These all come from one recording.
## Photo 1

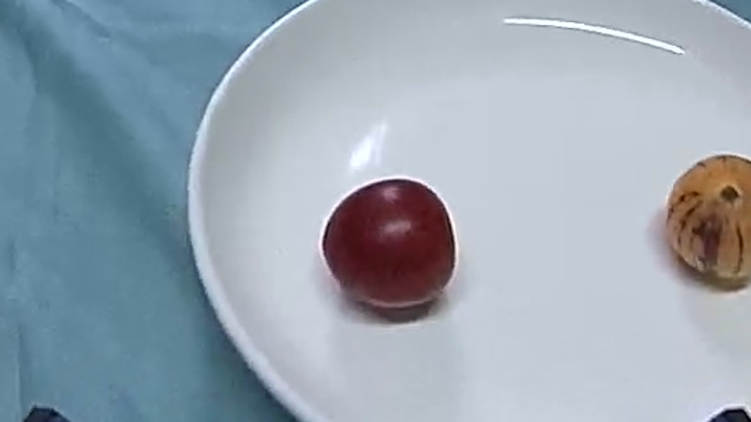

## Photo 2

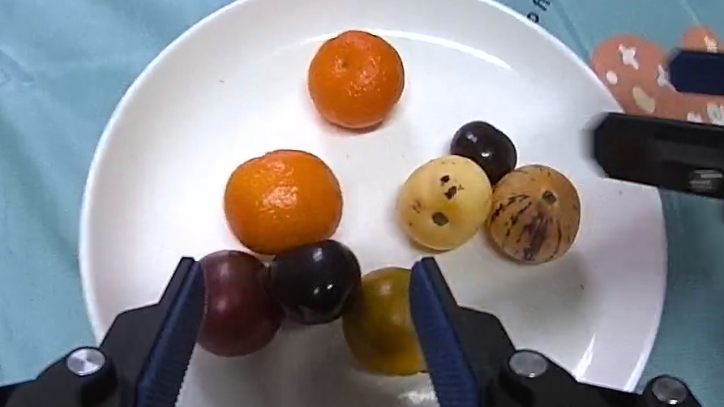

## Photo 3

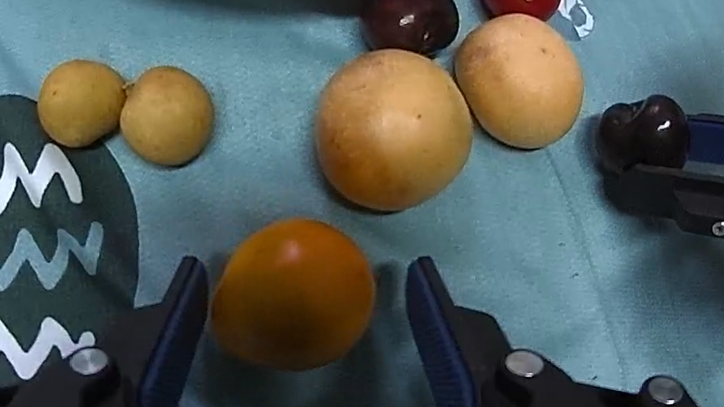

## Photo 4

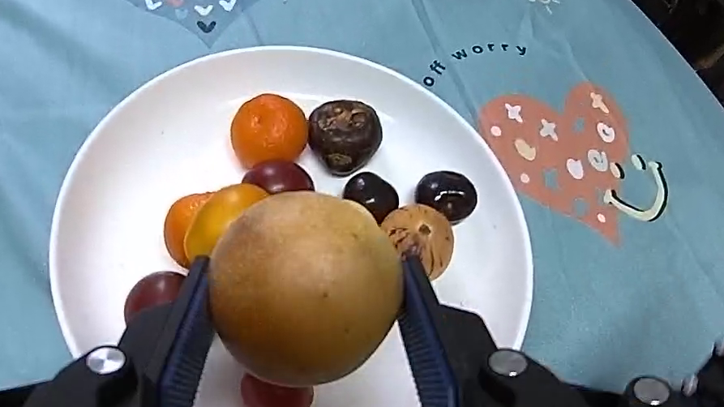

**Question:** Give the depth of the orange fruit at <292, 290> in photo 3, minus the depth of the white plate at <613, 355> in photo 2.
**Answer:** -2.2 inches.

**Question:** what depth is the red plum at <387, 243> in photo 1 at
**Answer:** Roughly 9.7 inches.

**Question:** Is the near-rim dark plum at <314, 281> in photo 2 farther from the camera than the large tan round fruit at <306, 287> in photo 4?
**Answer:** Yes.

